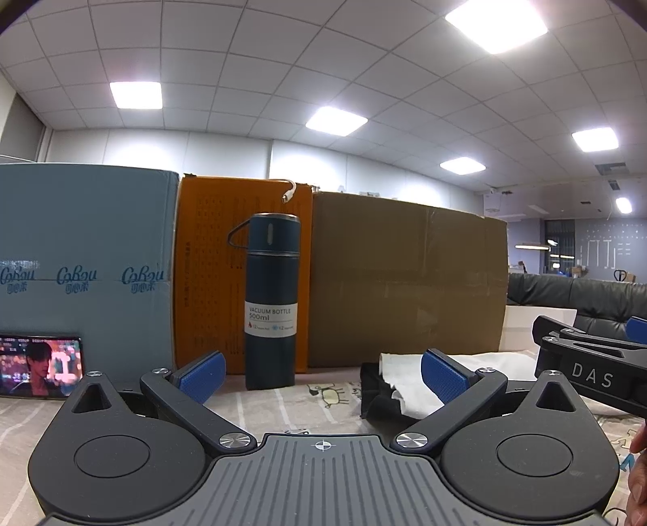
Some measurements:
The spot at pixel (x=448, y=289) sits 51 cm from the camera.
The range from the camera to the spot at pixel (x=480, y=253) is 53 cm.
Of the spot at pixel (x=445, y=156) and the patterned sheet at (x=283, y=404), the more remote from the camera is the spot at pixel (x=445, y=156).
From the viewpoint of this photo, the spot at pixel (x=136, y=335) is 30 cm away.
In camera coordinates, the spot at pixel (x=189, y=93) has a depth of 248 cm.
